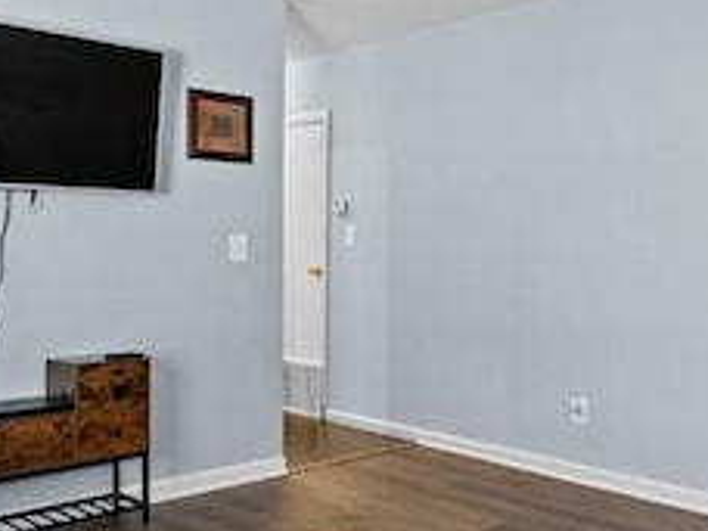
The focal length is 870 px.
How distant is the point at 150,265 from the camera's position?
446 cm

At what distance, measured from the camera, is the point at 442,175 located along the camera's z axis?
519cm

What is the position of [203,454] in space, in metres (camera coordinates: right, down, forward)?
(-0.68, 0.92, 4.59)

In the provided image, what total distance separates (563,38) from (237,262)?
2.04 meters

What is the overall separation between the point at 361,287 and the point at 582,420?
75.9 inches

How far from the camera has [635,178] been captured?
4.08m

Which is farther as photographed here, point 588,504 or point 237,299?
point 237,299

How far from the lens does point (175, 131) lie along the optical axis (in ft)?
14.8

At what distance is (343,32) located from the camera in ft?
18.2

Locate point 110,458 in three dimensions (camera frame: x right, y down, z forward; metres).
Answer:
(-0.97, 0.81, 4.05)

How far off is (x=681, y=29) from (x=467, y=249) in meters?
1.79

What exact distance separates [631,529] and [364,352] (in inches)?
99.2

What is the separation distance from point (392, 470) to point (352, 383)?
1235 millimetres

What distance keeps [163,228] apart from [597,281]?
2.12 meters

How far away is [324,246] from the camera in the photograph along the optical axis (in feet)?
20.2

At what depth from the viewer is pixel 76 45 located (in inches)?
162

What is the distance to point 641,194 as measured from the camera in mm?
4052

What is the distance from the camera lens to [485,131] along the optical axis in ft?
16.1

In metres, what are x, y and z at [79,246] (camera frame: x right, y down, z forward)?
(-1.16, -0.09, 4.27)
